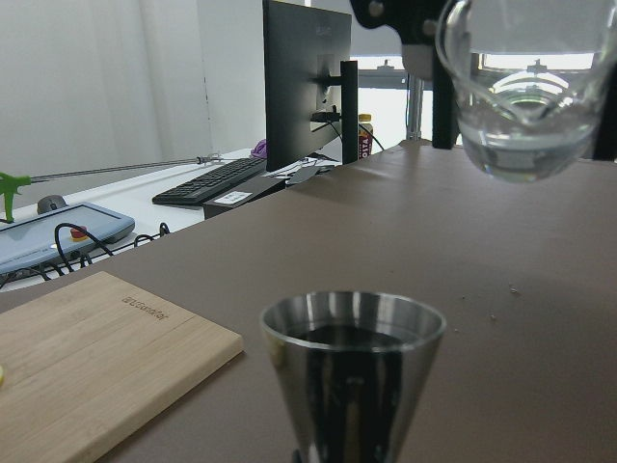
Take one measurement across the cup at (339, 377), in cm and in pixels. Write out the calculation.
True size ≈ 3.5 cm
Opposite edges: (278, 377), (427, 377)
Size in pixels = 427 − 278 = 149 px
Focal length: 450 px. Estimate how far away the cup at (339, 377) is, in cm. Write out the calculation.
Distance = focal length × true size ÷ size in pixels = 450 × 3.5 ÷ 149 = 10.6 cm
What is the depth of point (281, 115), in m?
0.910
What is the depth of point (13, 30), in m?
2.131
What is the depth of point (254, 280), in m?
0.561
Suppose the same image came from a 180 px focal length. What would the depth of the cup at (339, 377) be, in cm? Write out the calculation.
Distance = focal length × true size ÷ size in pixels = 180 × 3.5 ÷ 149 = 4.2 cm
